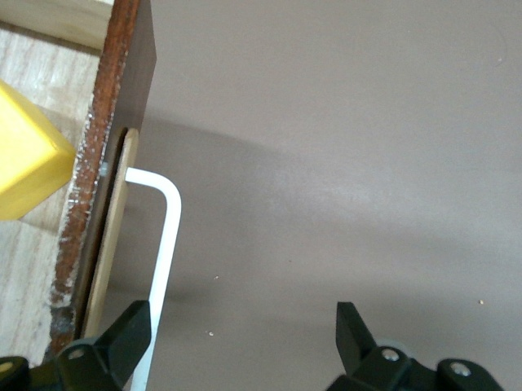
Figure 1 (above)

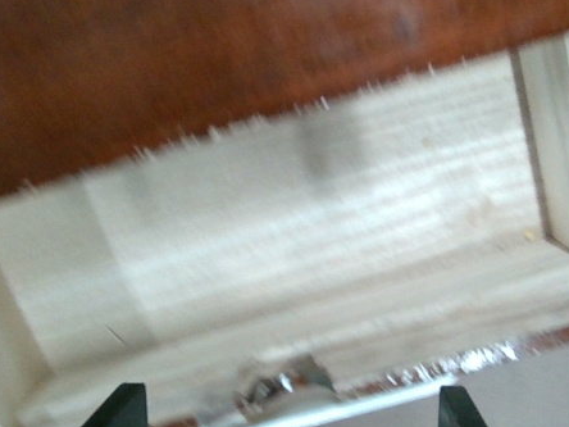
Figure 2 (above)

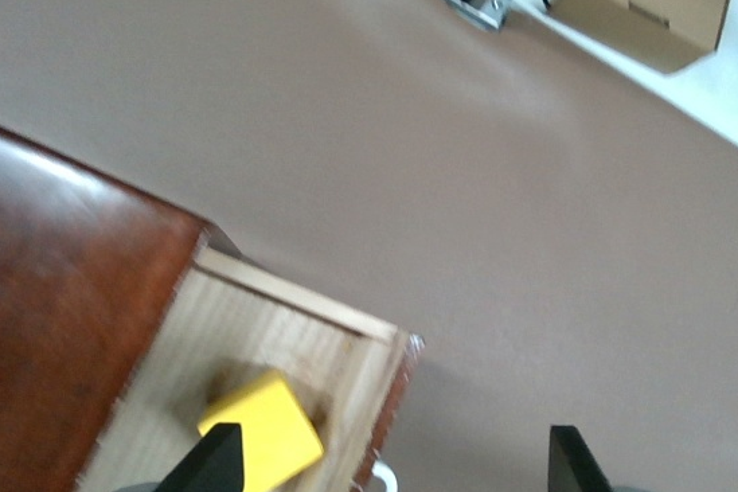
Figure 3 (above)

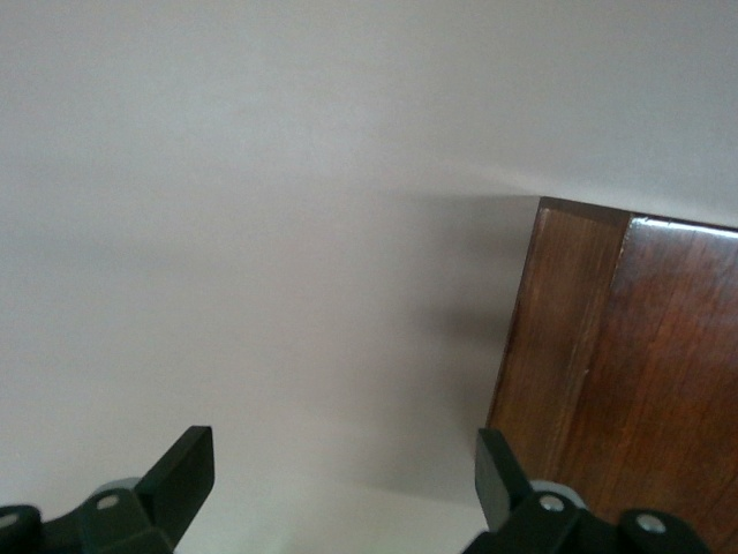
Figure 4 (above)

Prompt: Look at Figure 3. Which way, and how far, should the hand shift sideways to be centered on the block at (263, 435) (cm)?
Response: 7.9cm to the left

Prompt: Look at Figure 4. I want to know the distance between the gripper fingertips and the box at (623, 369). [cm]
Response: approximately 23.7cm

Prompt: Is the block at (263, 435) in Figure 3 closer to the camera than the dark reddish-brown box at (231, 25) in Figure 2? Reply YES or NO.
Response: NO

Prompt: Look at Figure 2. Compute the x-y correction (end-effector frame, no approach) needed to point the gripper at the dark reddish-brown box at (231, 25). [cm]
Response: 2.1cm to the left and 12.8cm up

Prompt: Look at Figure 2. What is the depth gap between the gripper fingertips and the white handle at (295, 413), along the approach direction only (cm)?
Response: approximately 6.4cm

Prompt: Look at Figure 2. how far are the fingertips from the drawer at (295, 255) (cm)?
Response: approximately 12.3cm

